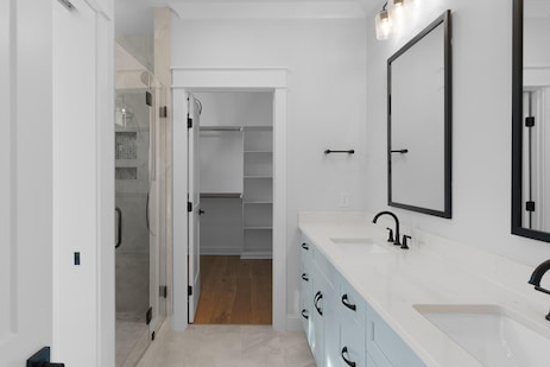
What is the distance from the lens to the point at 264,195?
19.1 feet

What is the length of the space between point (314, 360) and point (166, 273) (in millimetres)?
1329

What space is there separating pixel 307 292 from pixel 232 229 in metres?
3.38

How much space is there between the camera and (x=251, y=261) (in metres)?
5.53

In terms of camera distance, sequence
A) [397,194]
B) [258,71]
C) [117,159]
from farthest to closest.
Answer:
[258,71] > [397,194] > [117,159]

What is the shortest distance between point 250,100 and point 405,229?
389 cm

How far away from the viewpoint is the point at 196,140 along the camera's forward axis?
3415mm

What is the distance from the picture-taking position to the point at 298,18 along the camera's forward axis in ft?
9.96

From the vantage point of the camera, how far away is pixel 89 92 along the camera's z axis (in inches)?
53.5

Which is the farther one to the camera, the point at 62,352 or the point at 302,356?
the point at 302,356

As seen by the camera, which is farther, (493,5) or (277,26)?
(277,26)

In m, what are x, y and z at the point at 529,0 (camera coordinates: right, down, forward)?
(0.88, -0.64, 1.33)

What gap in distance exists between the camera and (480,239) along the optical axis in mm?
1618

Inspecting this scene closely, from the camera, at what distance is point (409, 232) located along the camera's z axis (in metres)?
2.26

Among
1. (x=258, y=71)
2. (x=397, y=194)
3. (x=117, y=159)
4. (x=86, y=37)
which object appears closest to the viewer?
(x=86, y=37)

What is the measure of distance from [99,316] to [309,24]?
2.69 metres

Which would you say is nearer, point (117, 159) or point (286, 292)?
point (117, 159)

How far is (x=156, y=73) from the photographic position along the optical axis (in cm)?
291

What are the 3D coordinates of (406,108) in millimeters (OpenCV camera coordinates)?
(832, -476, 2360)

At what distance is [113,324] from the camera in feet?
5.13

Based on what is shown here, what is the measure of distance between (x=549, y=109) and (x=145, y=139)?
7.10ft

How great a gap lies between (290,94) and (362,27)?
2.71 ft

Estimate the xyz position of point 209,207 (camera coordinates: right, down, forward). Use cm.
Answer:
(-110, 40, 591)
